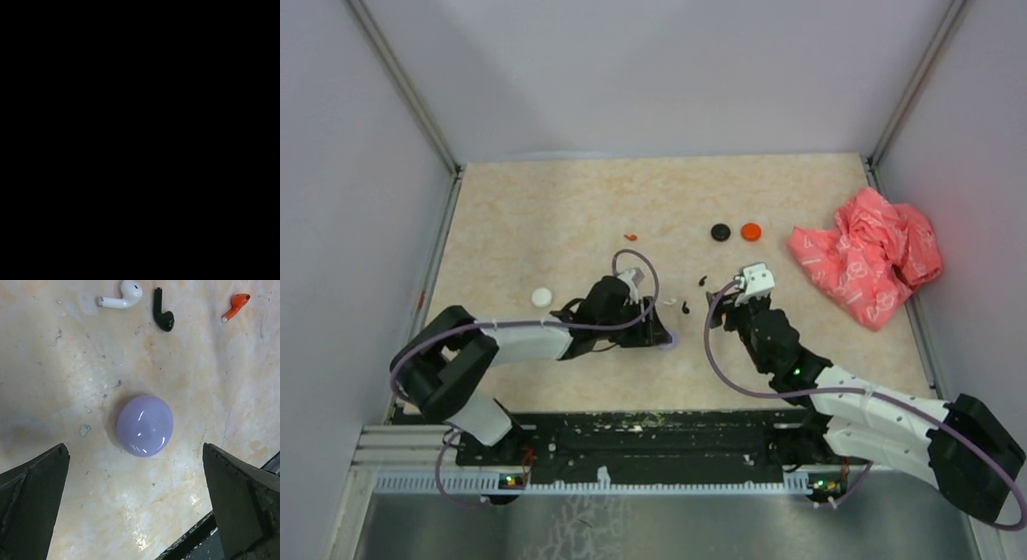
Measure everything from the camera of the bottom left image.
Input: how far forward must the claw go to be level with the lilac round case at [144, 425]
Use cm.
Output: about 2.5 centimeters
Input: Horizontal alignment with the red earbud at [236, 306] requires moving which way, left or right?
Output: right
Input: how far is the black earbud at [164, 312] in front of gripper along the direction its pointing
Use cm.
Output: about 10.4 centimeters
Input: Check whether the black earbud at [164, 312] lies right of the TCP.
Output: yes
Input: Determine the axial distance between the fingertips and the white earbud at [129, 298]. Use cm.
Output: about 8.3 centimeters
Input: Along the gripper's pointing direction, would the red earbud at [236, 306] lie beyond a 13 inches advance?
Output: no
